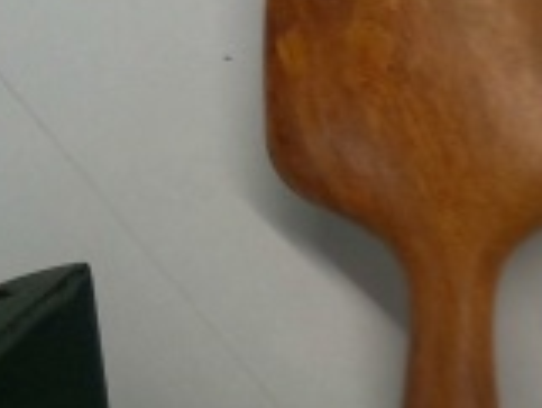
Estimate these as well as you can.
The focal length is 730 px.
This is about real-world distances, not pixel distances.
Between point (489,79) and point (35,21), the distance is 6 in.
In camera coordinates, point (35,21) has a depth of 9 in.
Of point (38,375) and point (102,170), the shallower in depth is point (38,375).
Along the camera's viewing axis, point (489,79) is 6 in out.
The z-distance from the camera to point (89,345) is 4 in.
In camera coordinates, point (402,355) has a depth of 7 in.
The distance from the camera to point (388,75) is 6 in.
